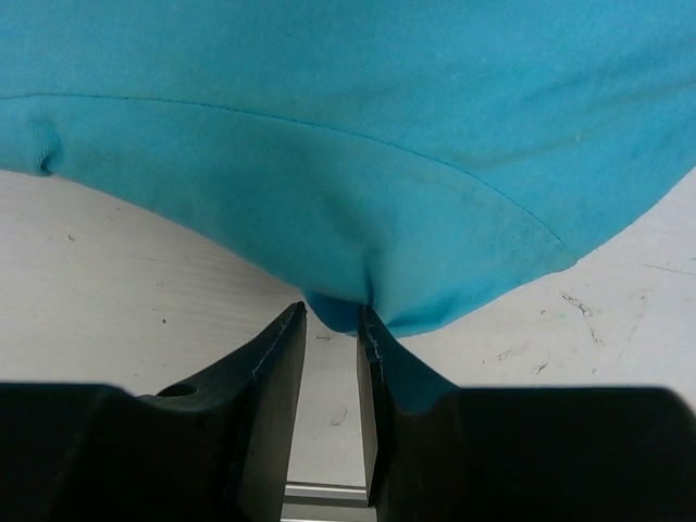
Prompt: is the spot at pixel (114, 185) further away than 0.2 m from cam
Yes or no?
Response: no

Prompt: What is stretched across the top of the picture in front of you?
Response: It is a piece of fabric with a curved line of stitching, possibly a garment.

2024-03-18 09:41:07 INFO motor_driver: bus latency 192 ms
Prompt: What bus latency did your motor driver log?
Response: The logged bus latency was 192 ms.

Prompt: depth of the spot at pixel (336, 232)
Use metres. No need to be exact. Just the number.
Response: 0.14

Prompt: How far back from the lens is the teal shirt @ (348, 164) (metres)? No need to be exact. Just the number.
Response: 0.13

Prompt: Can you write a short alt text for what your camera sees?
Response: Two dark gripper fingers at the edge of a blue-green cloth lying on a scuffed white surface.

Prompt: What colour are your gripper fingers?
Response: Black or very dark grey.

